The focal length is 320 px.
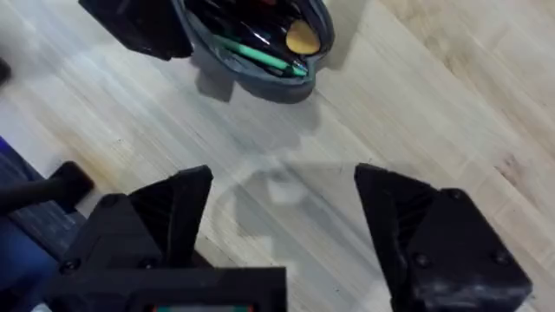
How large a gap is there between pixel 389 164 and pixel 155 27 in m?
0.30

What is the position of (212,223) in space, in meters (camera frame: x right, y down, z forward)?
(-0.086, 0.090, 0.397)

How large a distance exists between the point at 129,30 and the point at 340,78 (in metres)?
0.25

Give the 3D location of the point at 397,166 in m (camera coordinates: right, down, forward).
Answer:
(0.144, 0.019, 0.392)

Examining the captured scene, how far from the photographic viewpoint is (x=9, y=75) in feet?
1.30

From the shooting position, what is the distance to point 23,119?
0.40 metres

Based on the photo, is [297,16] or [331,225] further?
[331,225]

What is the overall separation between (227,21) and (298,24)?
0.262 ft

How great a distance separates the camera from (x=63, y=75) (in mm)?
395

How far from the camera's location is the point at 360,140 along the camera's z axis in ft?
1.28

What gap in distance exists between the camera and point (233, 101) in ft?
1.29

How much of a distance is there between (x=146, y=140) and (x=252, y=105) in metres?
0.14

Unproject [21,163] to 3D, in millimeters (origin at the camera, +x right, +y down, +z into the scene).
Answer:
(-328, 15, 400)

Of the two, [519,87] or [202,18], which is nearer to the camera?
[202,18]

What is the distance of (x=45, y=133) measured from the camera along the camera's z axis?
1.303 ft

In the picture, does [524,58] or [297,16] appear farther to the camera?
[524,58]

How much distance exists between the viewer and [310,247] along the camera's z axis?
1.301 feet

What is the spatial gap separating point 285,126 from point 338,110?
68mm

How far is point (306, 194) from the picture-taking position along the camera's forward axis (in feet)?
1.29

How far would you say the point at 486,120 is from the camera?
389mm

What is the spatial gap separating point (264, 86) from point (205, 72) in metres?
0.11
